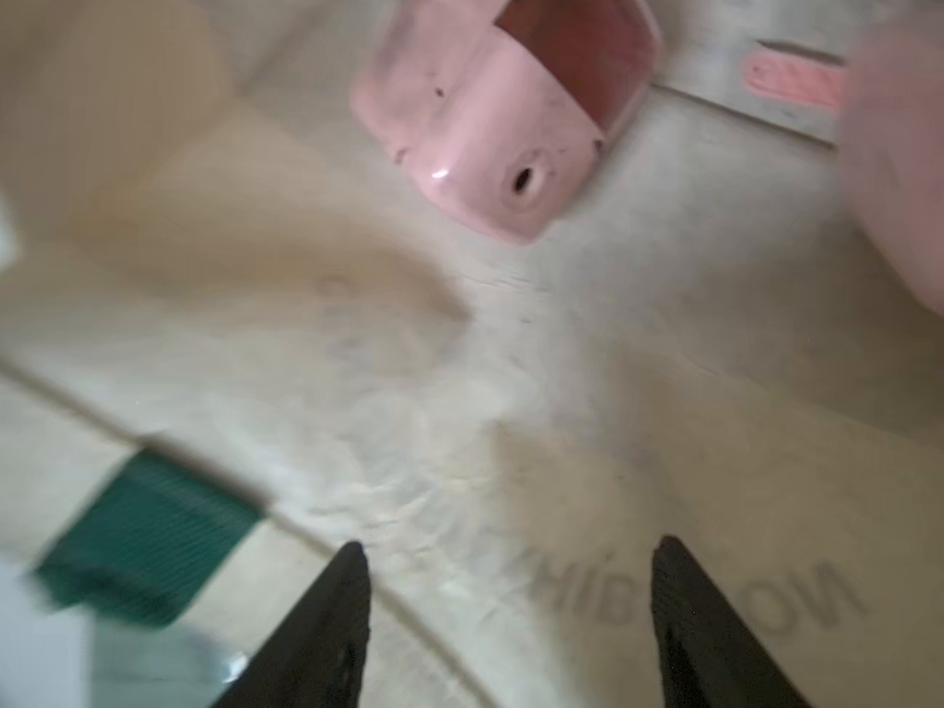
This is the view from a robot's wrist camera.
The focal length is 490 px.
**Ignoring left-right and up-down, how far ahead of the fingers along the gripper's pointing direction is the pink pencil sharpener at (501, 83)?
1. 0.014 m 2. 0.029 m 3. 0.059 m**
3

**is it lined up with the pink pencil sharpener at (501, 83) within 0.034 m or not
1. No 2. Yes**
1

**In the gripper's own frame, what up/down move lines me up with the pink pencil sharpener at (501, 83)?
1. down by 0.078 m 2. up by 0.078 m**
2

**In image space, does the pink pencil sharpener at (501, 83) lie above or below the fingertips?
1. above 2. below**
1

